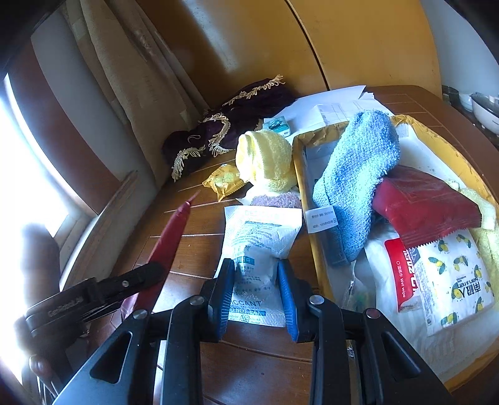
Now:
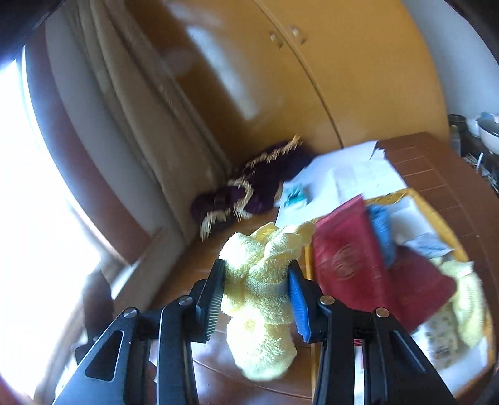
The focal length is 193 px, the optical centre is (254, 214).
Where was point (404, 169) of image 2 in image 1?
[395, 109]
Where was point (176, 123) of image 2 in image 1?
[151, 63]
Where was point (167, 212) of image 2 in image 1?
[138, 155]
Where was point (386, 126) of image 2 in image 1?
[376, 74]
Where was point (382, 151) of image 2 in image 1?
[371, 94]
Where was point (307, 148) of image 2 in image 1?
[290, 88]
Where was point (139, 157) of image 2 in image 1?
[110, 99]
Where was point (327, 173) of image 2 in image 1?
[313, 108]
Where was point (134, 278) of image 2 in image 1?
[100, 227]
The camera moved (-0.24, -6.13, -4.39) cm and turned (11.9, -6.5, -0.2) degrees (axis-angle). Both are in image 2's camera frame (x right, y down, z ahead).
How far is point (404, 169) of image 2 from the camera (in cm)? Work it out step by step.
Same point in image 1: (395, 109)
Lens distortion: too large to triangulate
Depth by eye ≈ 31.6 cm
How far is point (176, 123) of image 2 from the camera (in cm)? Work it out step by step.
Same point in image 1: (151, 63)
Lens distortion: too large to triangulate
Depth by eye ≈ 52.2 cm
